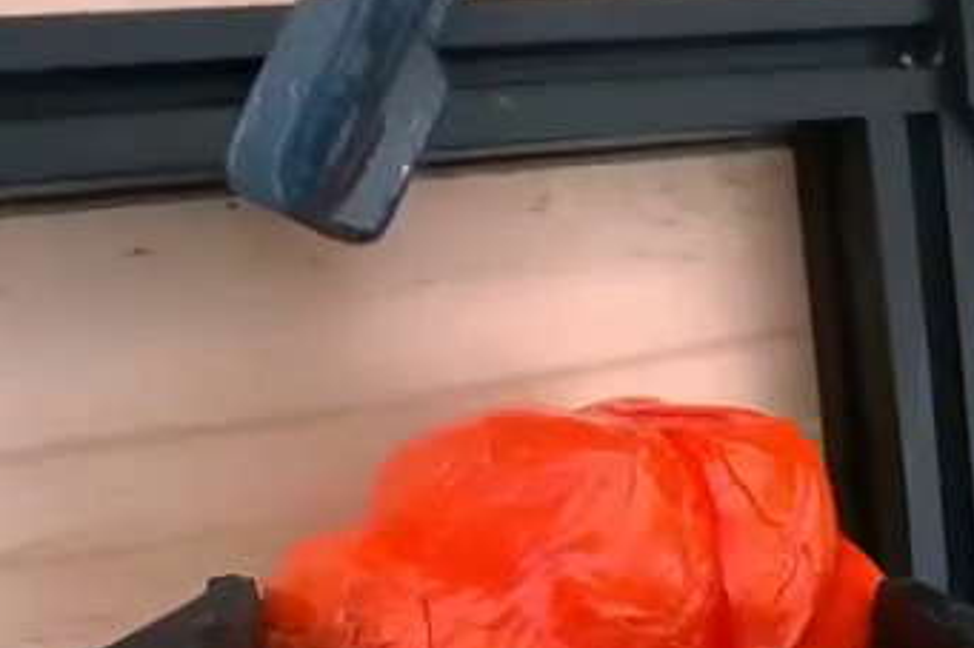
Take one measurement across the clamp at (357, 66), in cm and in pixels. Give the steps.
Actual size ~ 2.2 cm
Endpoints: (279, 34), (440, 101)
Apparent size = sqrt((440 - 279)**2 + (101 - 34)**2) = 174 px
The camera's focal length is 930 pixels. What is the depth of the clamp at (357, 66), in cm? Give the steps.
Depth = focal length * actual size / apparent size = 930 * 2.2 / 174 = 11.8 cm
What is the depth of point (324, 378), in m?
0.15
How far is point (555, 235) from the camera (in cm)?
15.8
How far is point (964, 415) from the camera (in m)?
0.16
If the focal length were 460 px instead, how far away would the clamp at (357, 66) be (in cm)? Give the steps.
Depth = focal length * actual size / apparent size = 460 * 2.2 / 174 = 5.8 cm
